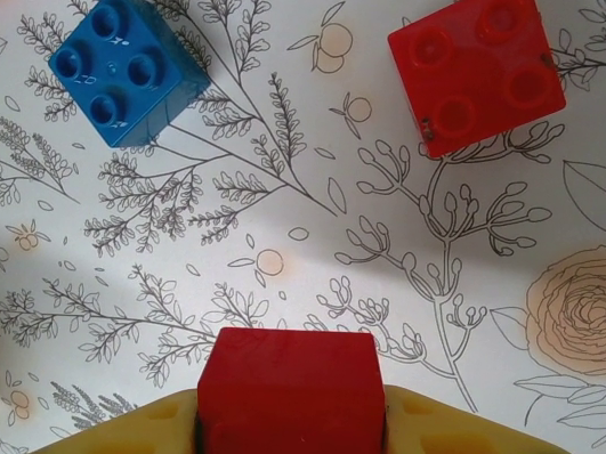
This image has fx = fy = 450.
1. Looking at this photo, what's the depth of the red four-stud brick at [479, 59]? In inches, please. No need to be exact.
It's about 4 inches away.
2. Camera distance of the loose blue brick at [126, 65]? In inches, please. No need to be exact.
Approximately 5 inches.
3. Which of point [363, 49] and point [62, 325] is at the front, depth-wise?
Point [363, 49] is nearer.
